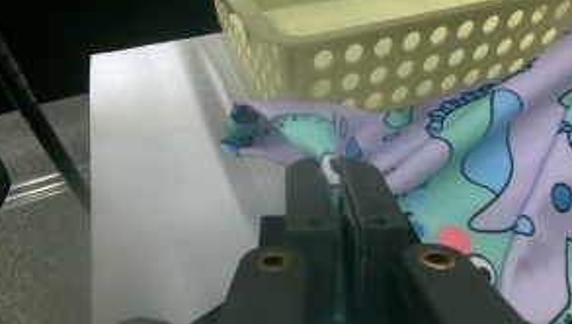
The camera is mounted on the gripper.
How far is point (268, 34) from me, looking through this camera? 7.1 inches
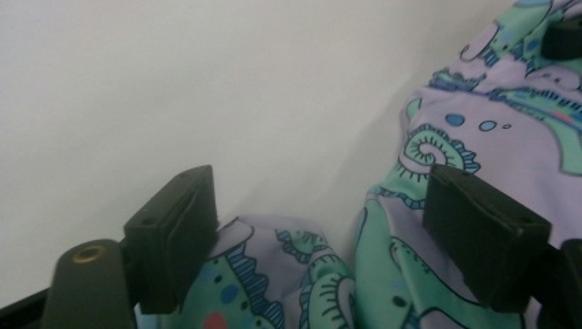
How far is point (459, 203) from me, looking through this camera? 3.2 inches
